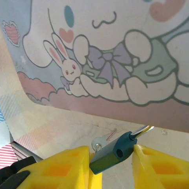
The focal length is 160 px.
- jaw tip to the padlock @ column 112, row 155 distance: 0.007m
